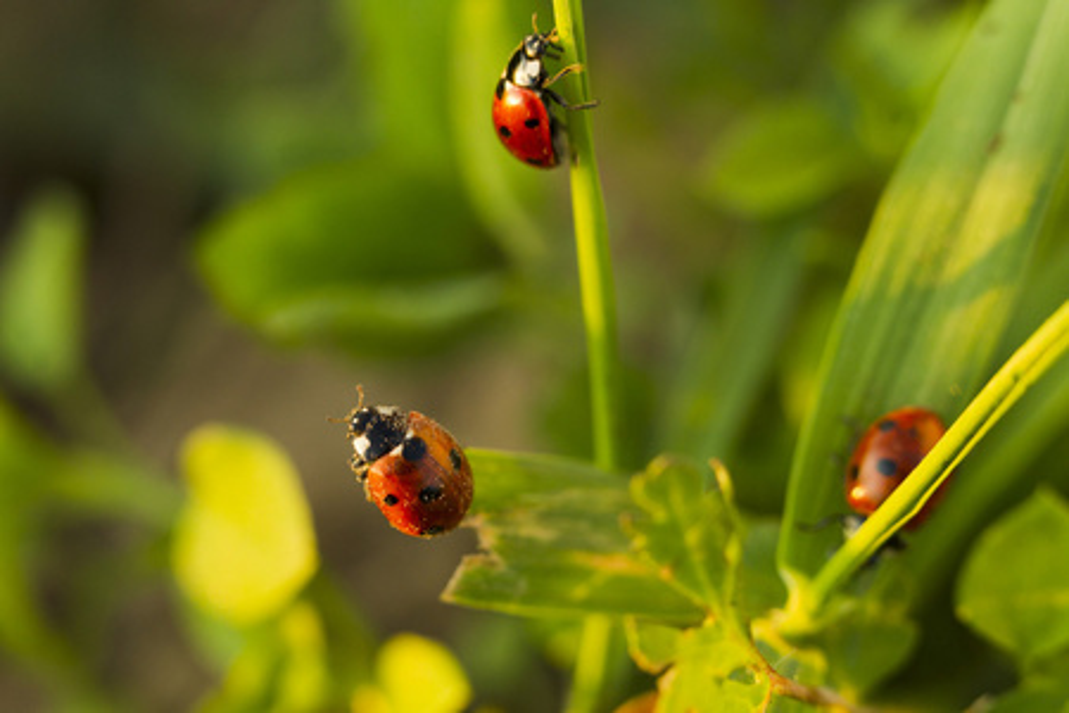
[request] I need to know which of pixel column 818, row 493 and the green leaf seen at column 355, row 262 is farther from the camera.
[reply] the green leaf seen at column 355, row 262
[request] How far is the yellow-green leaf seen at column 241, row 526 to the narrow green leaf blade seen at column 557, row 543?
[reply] approx. 0.9 inches
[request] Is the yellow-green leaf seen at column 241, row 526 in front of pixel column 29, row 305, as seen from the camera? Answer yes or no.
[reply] yes
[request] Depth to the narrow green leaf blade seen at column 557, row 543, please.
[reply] approx. 3.1 inches
